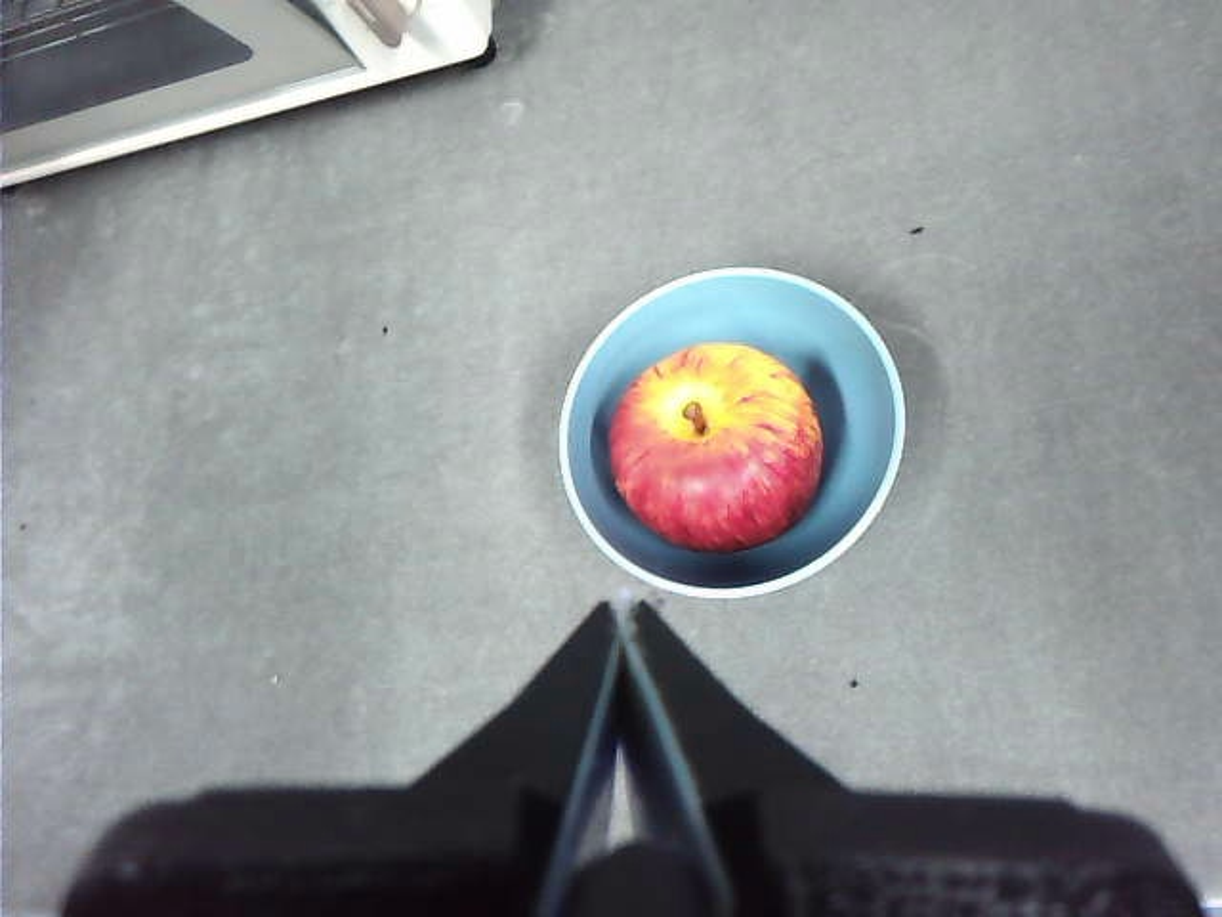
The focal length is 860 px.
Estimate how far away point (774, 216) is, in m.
0.381
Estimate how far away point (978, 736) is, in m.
0.301
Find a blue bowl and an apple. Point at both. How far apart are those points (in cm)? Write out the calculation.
Blue bowl: pixel (858, 402), depth ≈ 31.0 cm
Apple: pixel (715, 446), depth ≈ 28.5 cm
Gap across the image ≈ 5.7 cm
Depth gap = 31.0 − 28.5 = 2.5 cm
Straight-line distance = √(gap across the image² + depth gap²) = √(5.7² + 2.5²) = 6.2 cm
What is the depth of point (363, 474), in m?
0.399
